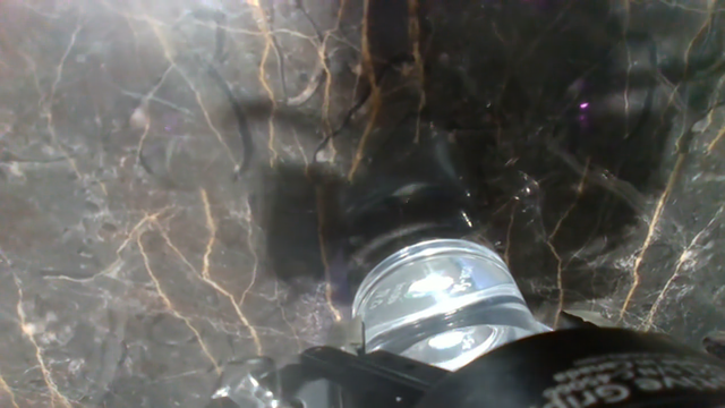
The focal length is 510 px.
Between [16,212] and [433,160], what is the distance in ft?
0.484

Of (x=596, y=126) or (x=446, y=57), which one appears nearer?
(x=446, y=57)

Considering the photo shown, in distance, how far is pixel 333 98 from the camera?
17.1 cm

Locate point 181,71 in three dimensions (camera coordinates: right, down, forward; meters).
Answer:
(-0.058, -0.041, 0.158)

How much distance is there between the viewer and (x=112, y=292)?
206 millimetres

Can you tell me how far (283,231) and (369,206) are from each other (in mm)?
35

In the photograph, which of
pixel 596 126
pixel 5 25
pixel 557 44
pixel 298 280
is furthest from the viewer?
pixel 298 280

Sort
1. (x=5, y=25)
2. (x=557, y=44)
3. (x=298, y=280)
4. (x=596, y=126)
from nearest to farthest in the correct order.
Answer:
1. (x=5, y=25)
2. (x=557, y=44)
3. (x=596, y=126)
4. (x=298, y=280)

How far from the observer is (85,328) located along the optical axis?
0.215 m

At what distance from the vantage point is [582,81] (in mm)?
182

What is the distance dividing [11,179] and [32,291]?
0.172 feet

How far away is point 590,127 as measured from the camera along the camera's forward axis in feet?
0.637

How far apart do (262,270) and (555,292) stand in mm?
141

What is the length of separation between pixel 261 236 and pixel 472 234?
0.289 ft

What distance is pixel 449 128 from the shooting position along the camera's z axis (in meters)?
0.185

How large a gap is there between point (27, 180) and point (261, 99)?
0.083 metres

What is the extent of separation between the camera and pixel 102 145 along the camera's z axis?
6.61 inches

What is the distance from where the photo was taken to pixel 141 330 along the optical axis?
0.723 ft

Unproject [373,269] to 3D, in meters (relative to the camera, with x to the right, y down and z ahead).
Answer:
(0.001, 0.027, 0.220)

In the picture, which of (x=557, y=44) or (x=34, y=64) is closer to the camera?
(x=34, y=64)

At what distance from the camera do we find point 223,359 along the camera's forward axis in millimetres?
240

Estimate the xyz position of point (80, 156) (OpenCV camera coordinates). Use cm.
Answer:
(-9.5, -1.7, 16.9)
